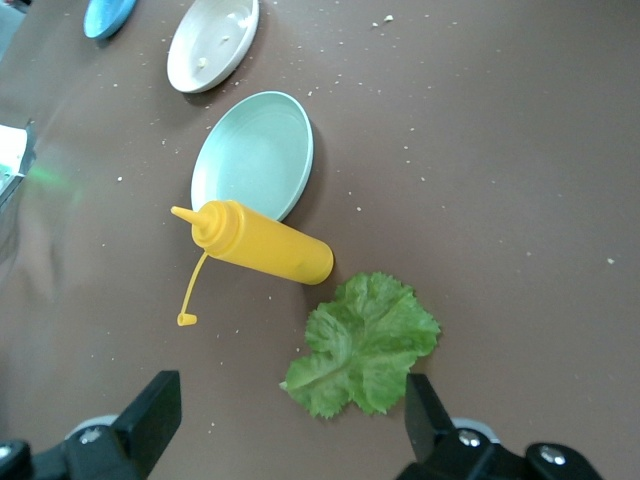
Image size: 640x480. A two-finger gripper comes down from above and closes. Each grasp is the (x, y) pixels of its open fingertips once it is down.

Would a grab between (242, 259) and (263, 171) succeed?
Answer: No

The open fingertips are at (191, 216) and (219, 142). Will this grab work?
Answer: No

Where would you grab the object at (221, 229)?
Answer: [[198, 263], [222, 183]]

